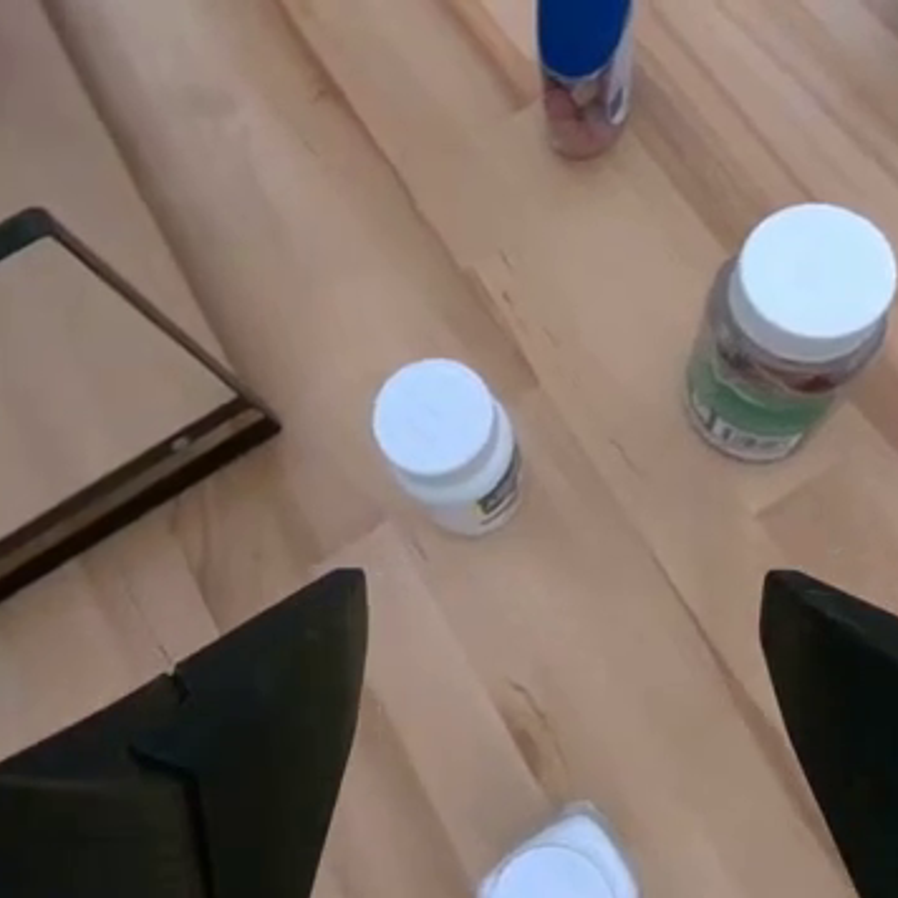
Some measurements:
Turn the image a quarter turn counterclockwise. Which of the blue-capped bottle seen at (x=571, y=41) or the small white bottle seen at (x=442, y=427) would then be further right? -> the small white bottle
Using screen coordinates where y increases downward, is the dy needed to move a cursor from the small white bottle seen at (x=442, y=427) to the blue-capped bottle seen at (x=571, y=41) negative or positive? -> negative
